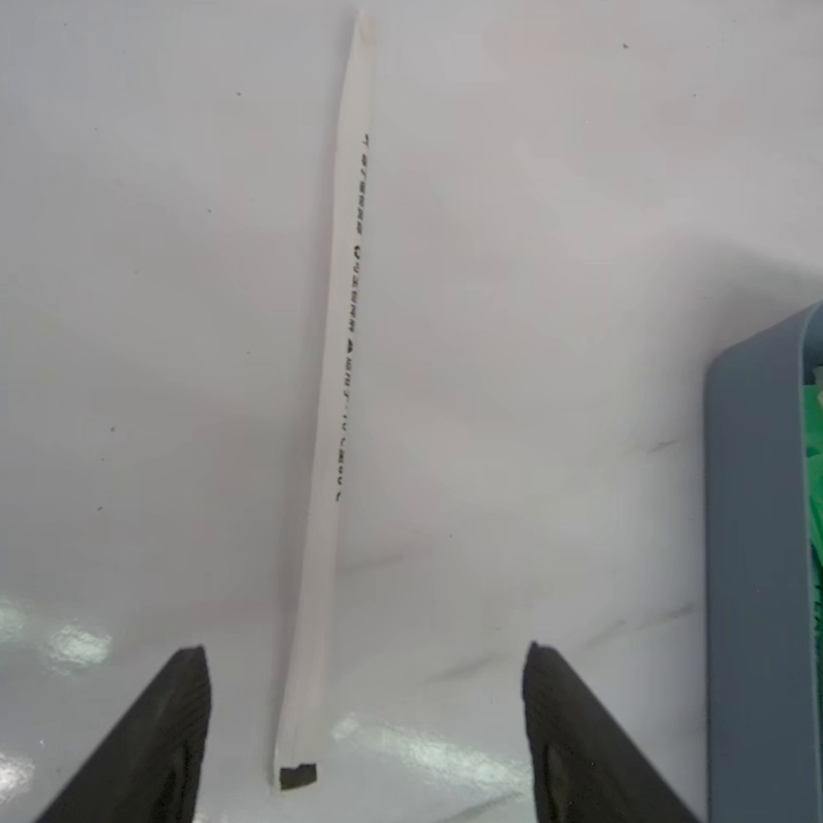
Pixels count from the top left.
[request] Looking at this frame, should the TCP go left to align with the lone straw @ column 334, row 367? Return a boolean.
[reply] true
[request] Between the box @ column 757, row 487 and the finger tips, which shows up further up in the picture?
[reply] the box @ column 757, row 487
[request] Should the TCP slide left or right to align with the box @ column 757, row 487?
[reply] right
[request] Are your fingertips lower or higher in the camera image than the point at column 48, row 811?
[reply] higher
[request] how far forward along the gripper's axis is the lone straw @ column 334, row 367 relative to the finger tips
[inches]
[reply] 3.4 inches
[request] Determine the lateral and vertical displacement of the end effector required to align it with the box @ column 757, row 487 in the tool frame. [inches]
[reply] right 4.8 inches, then down 0.8 inches
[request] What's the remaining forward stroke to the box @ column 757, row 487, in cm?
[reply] 7.8 centimeters
